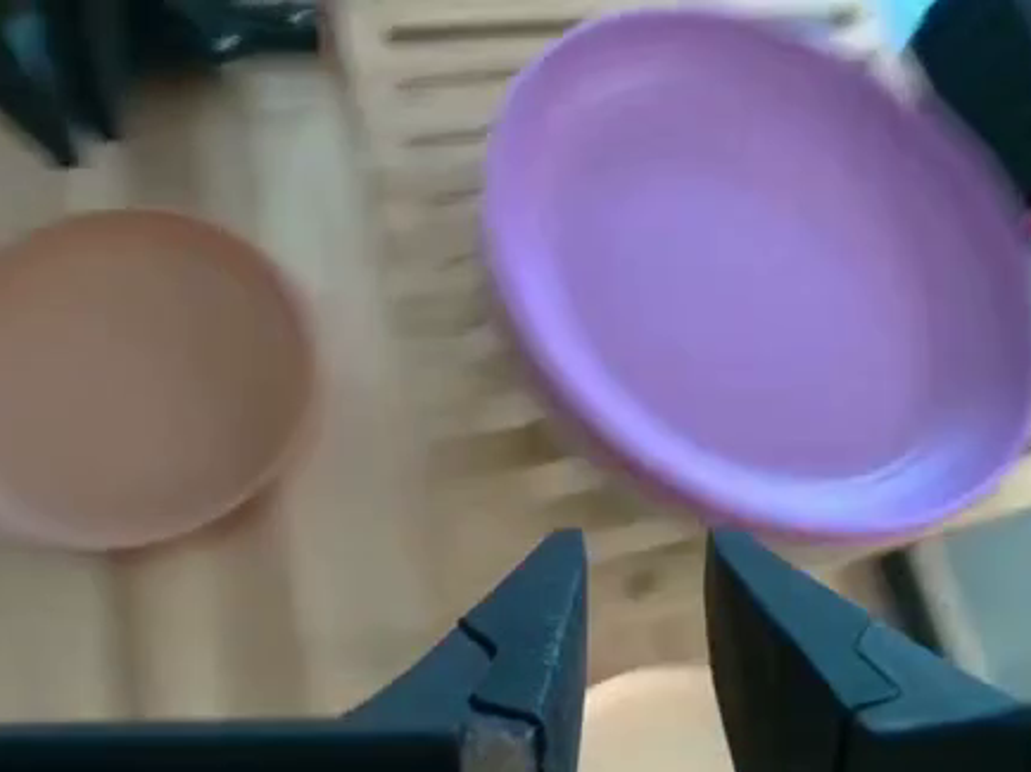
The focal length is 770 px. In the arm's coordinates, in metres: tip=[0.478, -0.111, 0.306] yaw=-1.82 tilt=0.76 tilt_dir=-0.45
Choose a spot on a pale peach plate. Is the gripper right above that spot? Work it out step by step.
Pale peach plate: pixel (122, 359)
Spot straight below the gripper: (481, 690)
Gap right in the picture ≈ -0.202 m
Gap up in the picture ≈ 0.163 m
Picture right, in the arm's axes = (cos(yaw), sin(yaw)) = (cos(-1.82), sin(-1.82)) = (-0.247, -0.969)
Picture up, in the arm's axes = (-sin(yaw), cos(yaw)) = (0.969, -0.247)
Move = gap right * picture right + gap up * picture up = -0.202 * (-0.247, -0.969) + 0.163 * (0.969, -0.247) = (0.208, 0.155) m
New position = tip + move = (0.478, -0.111) + (0.208, 0.155) = (0.686, 0.044) m
Length of the move = sqrt(0.208^2 + 0.155^2) = 0.259 m
Lined up (within 0.02 m)? 0.259 >= 0.02, so no
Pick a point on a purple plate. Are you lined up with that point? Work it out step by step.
Purple plate: pixel (761, 245)
Spot straight below the gripper: (481, 690)
Gap right in the picture ≈ 0.073 m
Gap up in the picture ≈ 0.135 m
Picture right, in the arm's axes = (cos(yaw), sin(yaw)) = (cos(-1.82), sin(-1.82)) = (-0.247, -0.969)
Picture up, in the arm's axes = (-sin(yaw), cos(yaw)) = (0.969, -0.247)
Move = gap right * picture right + gap up * picture up = 0.073 * (-0.247, -0.969) + 0.135 * (0.969, -0.247) = (0.113, -0.104) m
New position = tip + move = (0.478, -0.111) + (0.113, -0.104) = (0.591, -0.215) m
Length of the move = sqrt(0.113^2 + (-0.104)^2) = 0.154 m
Lined up (within 0.02 m)? 0.154 >= 0.02, so no
